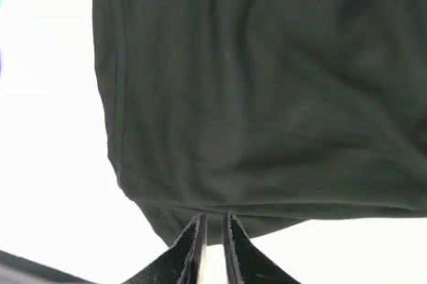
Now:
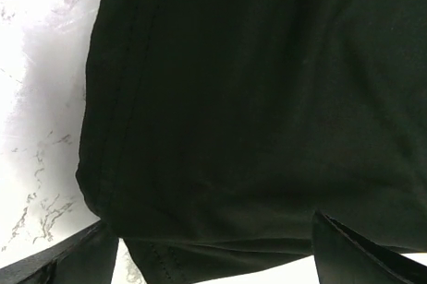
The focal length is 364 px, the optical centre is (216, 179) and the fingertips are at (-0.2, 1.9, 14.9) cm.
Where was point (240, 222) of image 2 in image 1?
[225, 190]
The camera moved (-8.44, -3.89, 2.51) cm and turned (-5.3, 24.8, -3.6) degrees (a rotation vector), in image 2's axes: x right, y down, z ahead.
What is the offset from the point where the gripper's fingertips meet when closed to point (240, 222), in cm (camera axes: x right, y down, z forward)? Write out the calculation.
In image 1: (225, 190)
Lens distortion: small
Corrected for the turn = (225, 190) rotated by (5.3, -24.8, 3.6) degrees = (59, 150)
Parallax in x = 59 - 240 = -181 px
Pixels from centre = 59 - 216 = -157 px
Depth = (focal length * move right - pixels from centre * move ahead) / parallax = (364 * (-8.44) - (-157) * 2.51) / (-181) = (-3072.16 - (-394.07)) / (-181) = -2678.09 / (-181) = 14.8 cm
Right of the camera = (x - centre x) * depth / focal length = (240 - 216) * 14.8 / 364 = 1.0 cm
Down from the camera = (y - centre y) * depth / focal length = (222 - 179) * 14.8 / 364 = 1.7 cm
From the fingertips = (right, down, depth) - fingertips = (1.0, 1.7, 14.8) - (-0.2, 1.9, 14.9) = (1.2, -0.2, -0.1) cm
If I closed now, would that point be between the fingertips? yes
